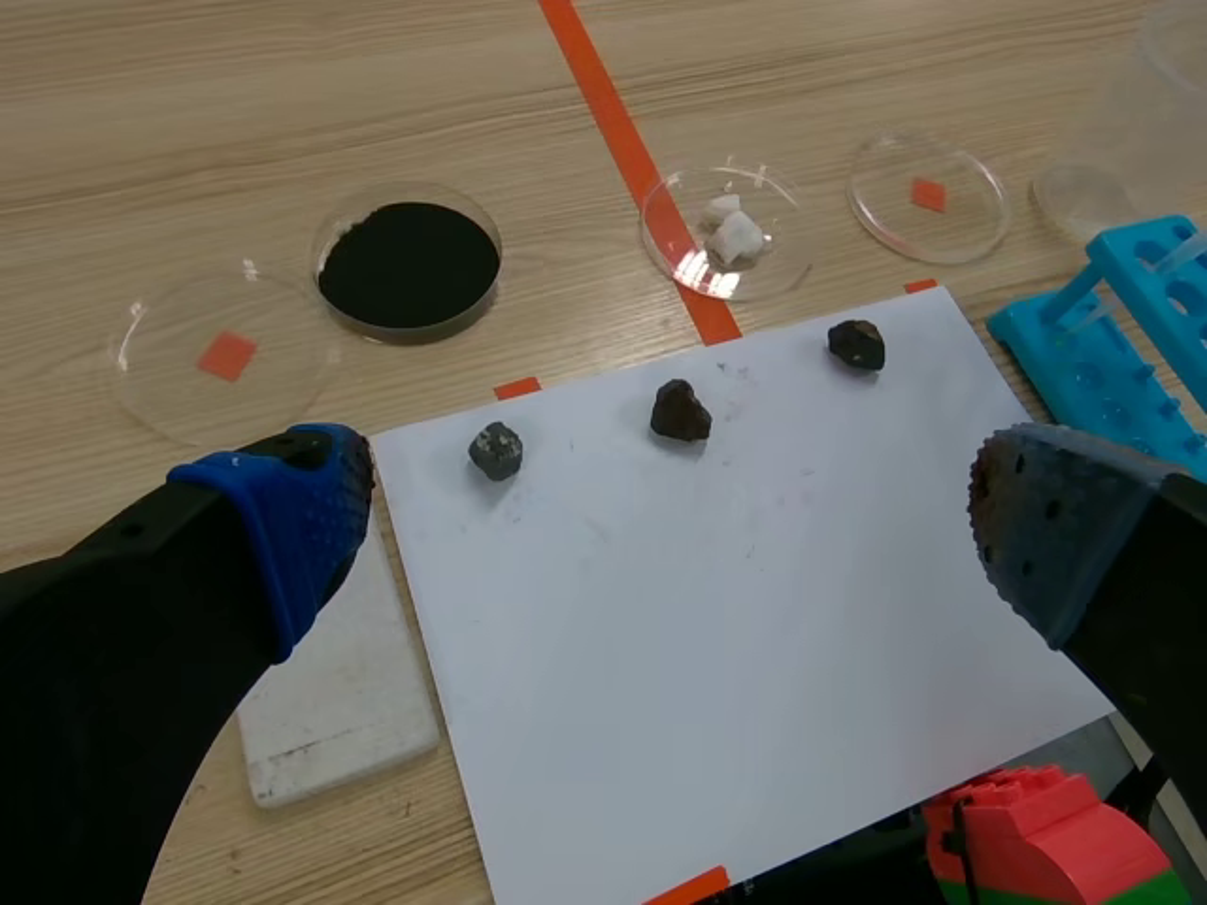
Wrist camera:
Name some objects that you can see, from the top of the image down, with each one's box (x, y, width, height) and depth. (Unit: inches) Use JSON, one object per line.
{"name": "clear plastic beaker", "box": [1033, 0, 174, 241], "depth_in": 14.3}
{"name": "clear petri dish", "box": [847, 132, 164, 132], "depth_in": 16.1}
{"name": "clear petri dish", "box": [641, 160, 170, 140], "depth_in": 14.9}
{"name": "clear petri dish", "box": [311, 183, 191, 160], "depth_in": 13.8}
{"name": "white chunk", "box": [702, 194, 39, 38], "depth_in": 14.7}
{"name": "black powder", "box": [319, 202, 181, 128], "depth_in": 13.8}
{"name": "white chunk", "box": [705, 211, 59, 57], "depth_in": 14.4}
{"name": "blue test tube rack", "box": [988, 217, 219, 264], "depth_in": 13.8}
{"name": "clear petri dish", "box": [109, 262, 230, 185], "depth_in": 12.8}
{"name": "white paper sheet", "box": [373, 288, 736, 617], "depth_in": 11.7}
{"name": "dark rock", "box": [828, 321, 58, 50], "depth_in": 13.4}
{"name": "dark rock", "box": [651, 379, 62, 64], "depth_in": 12.3}
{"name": "dark rock", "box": [468, 422, 54, 59], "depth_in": 11.7}
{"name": "red plastic part", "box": [922, 767, 247, 136], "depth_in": 9.4}

